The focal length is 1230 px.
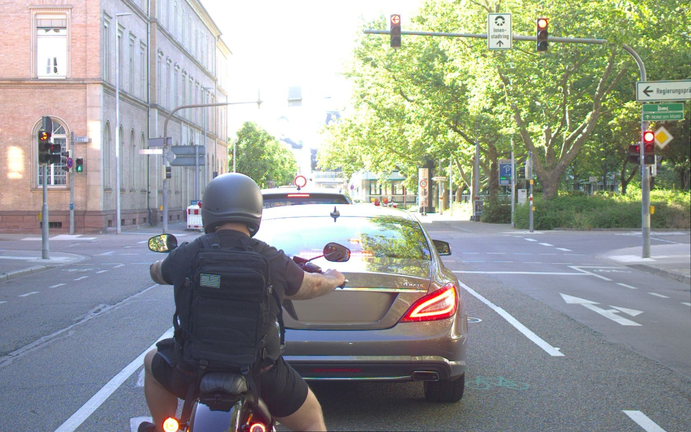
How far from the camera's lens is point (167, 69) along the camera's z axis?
6076 cm

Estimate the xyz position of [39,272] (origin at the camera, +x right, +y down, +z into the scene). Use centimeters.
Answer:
(-631, 126, 2565)

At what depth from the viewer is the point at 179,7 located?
66.5m

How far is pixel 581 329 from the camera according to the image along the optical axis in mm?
14190

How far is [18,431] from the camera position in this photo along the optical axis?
8093 millimetres

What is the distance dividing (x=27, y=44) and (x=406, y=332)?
43.0m

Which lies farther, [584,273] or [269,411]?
[584,273]

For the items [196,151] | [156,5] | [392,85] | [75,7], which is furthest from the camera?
[392,85]

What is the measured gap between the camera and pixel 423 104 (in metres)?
72.5

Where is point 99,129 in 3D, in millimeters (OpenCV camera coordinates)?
(-9526, -3174, 48245)

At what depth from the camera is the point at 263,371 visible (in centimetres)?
488

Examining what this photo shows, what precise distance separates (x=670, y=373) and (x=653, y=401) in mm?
1678

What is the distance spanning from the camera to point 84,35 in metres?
48.3

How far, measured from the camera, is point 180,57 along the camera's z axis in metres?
65.5

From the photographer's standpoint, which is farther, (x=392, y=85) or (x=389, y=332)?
(x=392, y=85)

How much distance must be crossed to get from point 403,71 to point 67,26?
30.3 meters

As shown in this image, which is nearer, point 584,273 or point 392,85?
point 584,273

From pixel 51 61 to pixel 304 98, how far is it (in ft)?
34.2

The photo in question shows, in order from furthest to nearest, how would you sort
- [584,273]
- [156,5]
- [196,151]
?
[196,151], [156,5], [584,273]

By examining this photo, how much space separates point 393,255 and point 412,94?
69.4 meters

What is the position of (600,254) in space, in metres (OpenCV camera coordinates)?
(6.84, 1.13, 32.77)

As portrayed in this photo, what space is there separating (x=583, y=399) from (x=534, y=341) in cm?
362

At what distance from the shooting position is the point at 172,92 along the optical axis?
6344 centimetres
